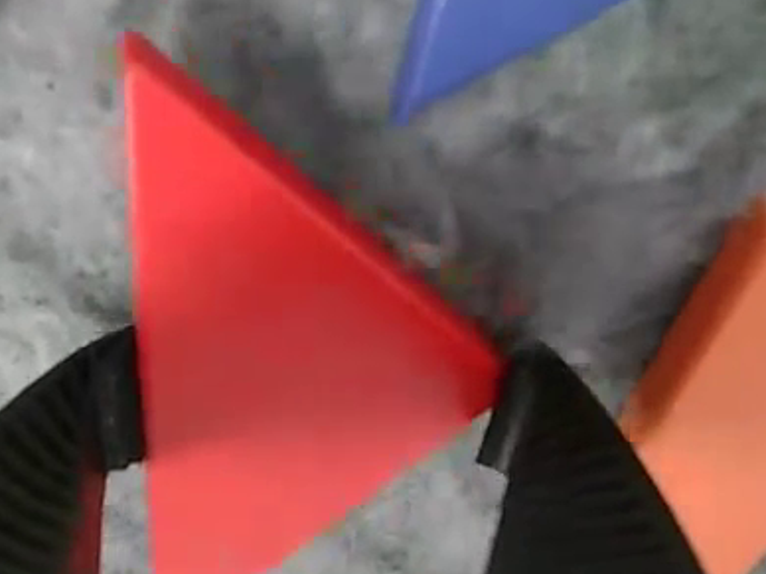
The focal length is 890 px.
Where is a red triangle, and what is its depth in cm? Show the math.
Position in the image: (305, 369)
Edge pixels: (138, 339), (458, 318)
Size in pixels = √((458 − 138)² + (339 − 318)²) = 321 px
True size ≈ 3.8 cm
Depth = focal length × true size / size in pixels = 890 × 3.8 / 321 = 10.5 cm
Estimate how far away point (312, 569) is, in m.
0.15
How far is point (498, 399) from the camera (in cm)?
11.0
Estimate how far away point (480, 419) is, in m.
0.12
